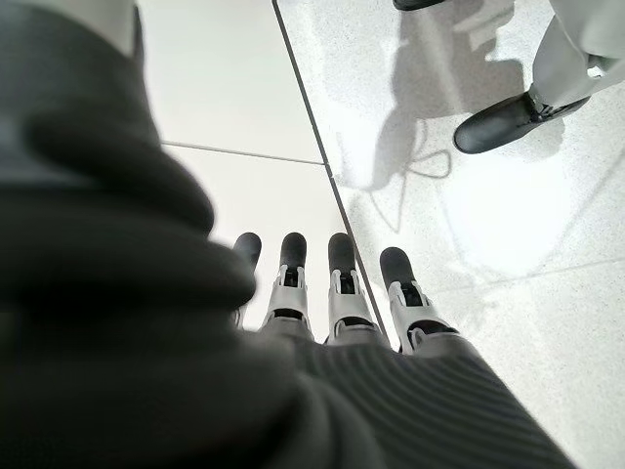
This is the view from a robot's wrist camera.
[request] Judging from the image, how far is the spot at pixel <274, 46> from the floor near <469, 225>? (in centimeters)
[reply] 47.4 centimeters.
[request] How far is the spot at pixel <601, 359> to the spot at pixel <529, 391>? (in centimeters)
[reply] 12.2 centimeters.
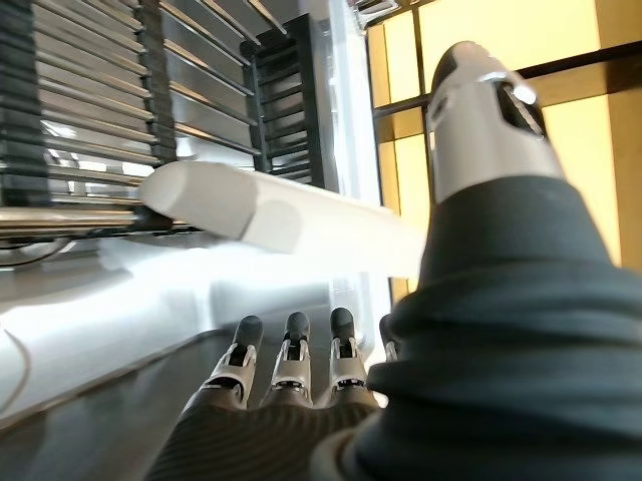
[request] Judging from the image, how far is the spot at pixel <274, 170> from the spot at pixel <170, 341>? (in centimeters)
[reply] 25.5 centimeters.
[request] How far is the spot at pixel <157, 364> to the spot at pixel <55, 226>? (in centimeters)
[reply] 29.9 centimeters.
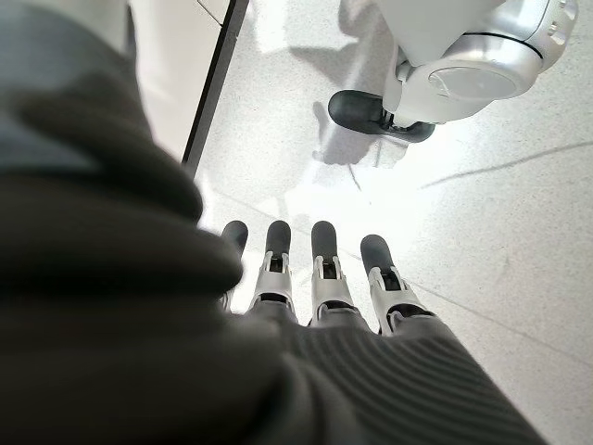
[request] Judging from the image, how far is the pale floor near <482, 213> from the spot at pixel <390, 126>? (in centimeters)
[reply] 23.3 centimeters.
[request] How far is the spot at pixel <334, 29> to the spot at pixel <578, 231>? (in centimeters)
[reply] 56.3 centimeters.
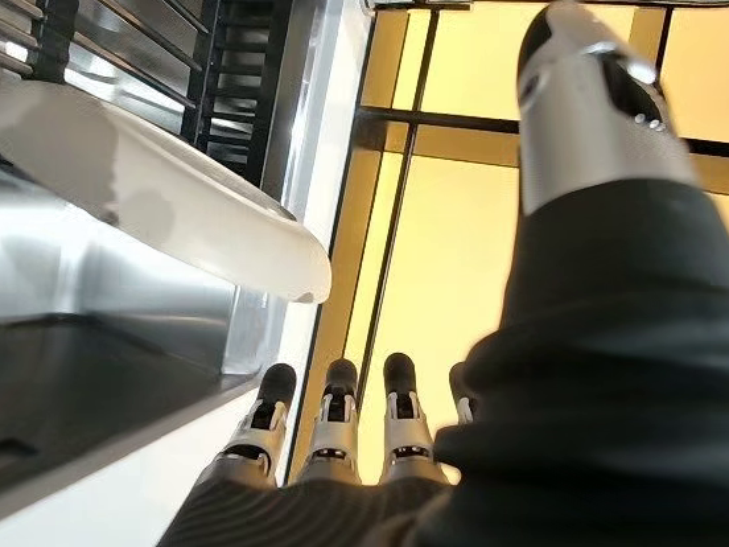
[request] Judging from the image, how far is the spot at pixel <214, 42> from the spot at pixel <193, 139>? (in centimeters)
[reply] 9.0 centimeters.
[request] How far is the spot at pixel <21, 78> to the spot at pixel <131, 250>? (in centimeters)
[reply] 22.3 centimeters.
